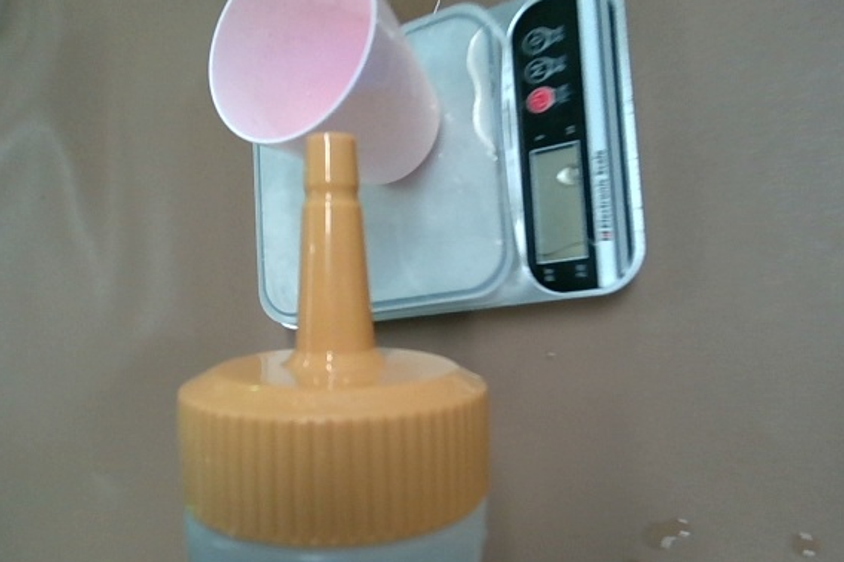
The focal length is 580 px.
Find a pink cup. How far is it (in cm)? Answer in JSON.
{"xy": [305, 61], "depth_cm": 23.5}
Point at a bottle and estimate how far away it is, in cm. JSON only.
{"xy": [335, 452], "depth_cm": 7.9}
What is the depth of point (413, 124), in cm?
24.8
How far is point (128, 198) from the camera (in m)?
0.430
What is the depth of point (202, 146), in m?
0.397
